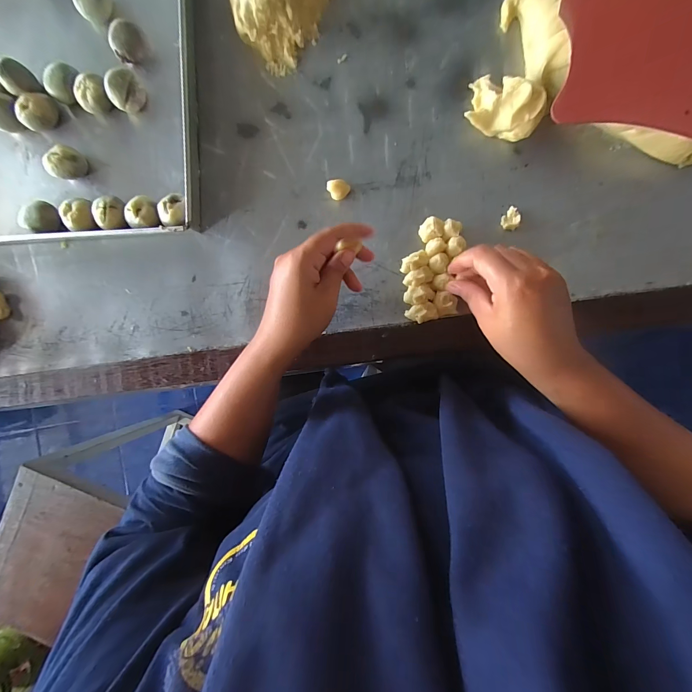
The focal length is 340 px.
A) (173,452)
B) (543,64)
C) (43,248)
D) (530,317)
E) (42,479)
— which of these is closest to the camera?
(530,317)

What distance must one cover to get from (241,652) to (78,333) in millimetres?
409

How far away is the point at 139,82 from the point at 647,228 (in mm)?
581

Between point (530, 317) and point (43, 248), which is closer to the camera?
point (530, 317)

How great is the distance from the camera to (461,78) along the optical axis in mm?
367

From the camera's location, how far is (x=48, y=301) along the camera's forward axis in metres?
0.411

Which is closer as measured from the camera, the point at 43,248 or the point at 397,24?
the point at 397,24

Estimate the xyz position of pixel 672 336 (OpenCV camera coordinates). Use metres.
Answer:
(1.028, -0.030, 1.058)

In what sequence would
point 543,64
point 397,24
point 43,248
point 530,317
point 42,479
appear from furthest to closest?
1. point 42,479
2. point 43,248
3. point 397,24
4. point 543,64
5. point 530,317

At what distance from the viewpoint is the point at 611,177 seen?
0.354m

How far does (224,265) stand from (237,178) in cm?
10.0

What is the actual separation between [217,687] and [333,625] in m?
0.049

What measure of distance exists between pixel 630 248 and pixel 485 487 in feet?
1.044

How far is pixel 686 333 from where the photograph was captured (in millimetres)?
1042

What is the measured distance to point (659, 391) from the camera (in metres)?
1.061

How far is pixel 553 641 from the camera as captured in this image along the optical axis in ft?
0.413

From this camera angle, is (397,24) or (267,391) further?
(397,24)

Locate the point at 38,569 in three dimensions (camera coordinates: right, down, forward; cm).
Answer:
(-59.2, 43.2, 64.9)

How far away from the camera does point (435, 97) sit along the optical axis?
371 mm

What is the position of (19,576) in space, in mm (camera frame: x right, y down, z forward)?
(-608, 429, 627)

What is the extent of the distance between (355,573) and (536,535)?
0.094 m

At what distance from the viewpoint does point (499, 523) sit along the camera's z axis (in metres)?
0.184

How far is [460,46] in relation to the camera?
368mm
